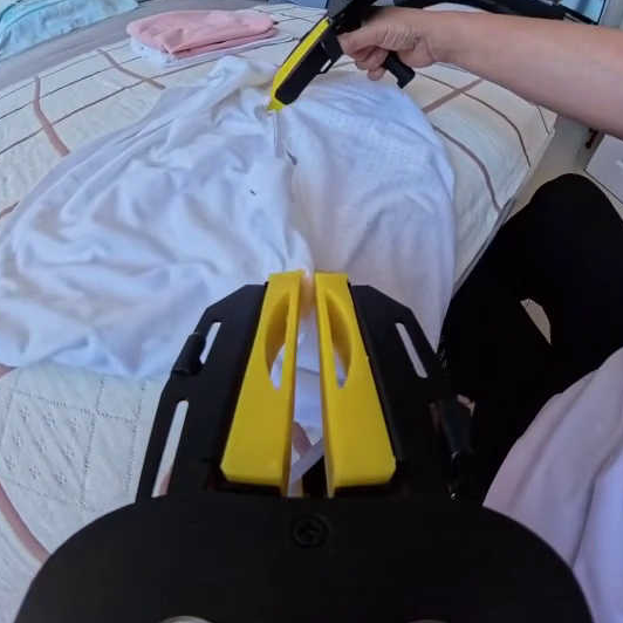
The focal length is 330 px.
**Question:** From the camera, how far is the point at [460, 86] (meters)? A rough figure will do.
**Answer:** 0.56

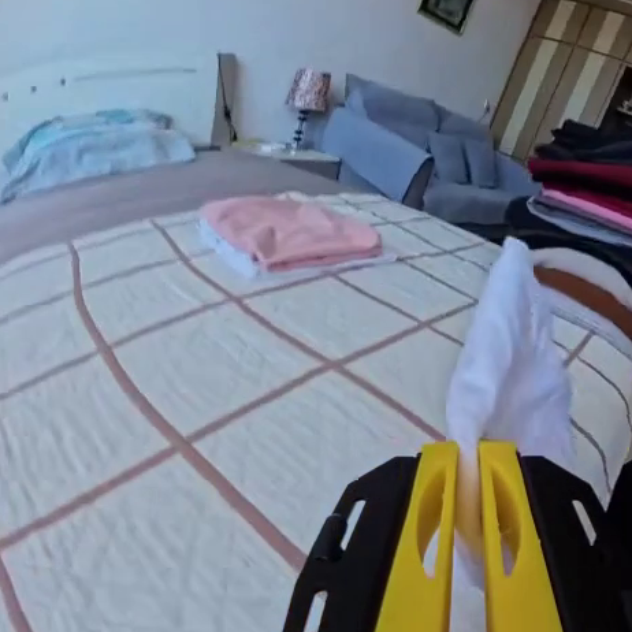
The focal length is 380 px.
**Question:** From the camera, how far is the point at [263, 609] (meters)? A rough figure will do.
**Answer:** 0.23

